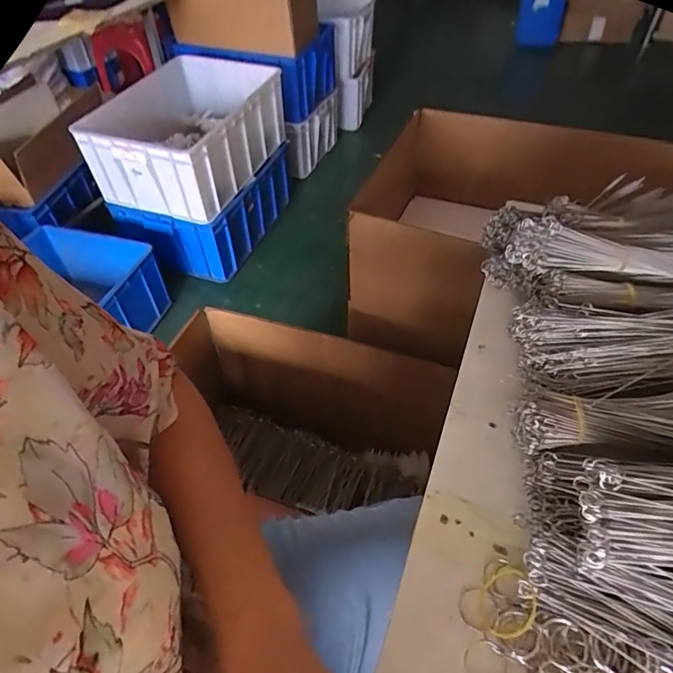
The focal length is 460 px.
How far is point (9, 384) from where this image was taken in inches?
7.42

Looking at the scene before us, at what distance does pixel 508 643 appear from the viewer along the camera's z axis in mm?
281

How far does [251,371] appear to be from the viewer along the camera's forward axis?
102.6 centimetres

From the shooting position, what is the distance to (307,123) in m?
1.810

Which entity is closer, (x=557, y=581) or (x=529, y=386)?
(x=557, y=581)

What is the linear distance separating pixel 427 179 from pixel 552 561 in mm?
921

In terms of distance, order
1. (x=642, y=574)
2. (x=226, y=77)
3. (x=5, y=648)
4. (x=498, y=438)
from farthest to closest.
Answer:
(x=226, y=77) → (x=498, y=438) → (x=642, y=574) → (x=5, y=648)

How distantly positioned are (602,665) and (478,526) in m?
0.099

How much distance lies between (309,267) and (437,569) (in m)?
1.298

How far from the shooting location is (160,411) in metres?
0.326

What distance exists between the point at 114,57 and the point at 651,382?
7.556 ft

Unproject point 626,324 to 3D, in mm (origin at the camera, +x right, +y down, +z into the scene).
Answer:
(234, -9, 375)

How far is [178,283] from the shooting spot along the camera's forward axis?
63.02 inches

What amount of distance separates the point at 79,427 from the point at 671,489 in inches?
12.66

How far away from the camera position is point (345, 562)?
1.331 feet

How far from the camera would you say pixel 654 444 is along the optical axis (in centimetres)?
32.0

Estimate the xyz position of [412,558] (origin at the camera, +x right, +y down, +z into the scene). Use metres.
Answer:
(0.052, 0.153, 0.319)

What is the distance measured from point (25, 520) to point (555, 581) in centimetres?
28.6

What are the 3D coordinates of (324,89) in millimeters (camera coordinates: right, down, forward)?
(-50, -1001, 1882)

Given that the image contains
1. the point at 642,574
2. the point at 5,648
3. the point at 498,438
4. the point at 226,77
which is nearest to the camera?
the point at 5,648

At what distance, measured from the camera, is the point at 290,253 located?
5.182ft

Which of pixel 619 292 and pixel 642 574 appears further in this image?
pixel 619 292

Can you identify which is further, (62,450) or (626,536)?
(626,536)
